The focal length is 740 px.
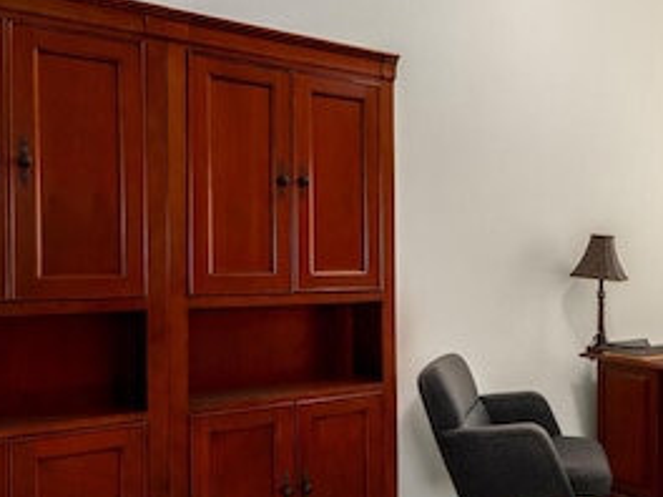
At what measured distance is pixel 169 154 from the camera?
2744mm

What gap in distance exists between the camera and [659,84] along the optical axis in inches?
183

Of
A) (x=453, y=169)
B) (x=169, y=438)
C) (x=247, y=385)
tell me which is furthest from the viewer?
(x=453, y=169)

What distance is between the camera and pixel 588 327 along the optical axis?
4.25 m

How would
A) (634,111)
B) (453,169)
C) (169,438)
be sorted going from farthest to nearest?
(634,111), (453,169), (169,438)

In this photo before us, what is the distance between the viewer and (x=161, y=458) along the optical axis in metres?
2.70

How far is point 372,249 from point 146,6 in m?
1.19

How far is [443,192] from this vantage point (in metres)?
3.76

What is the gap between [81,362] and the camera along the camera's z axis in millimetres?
2968

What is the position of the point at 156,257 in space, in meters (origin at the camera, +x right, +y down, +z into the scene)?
(-0.56, 0.03, 2.72)

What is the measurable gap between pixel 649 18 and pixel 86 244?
3.76m

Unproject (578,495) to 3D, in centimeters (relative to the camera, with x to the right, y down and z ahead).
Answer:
(101, 102, 288)

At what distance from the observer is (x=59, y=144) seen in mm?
2622

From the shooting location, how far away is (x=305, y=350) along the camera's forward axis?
338 centimetres

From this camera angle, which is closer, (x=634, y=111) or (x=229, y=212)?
(x=229, y=212)

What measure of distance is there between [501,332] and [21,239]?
2.36m

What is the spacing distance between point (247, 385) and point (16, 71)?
143 centimetres

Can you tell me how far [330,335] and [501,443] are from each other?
94cm

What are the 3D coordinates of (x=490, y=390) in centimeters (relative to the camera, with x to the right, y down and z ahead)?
(86, 76, 389)

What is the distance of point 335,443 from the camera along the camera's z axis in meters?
2.99

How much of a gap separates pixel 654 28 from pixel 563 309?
203cm

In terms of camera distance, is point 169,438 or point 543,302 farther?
point 543,302

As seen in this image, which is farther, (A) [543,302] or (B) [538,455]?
(A) [543,302]
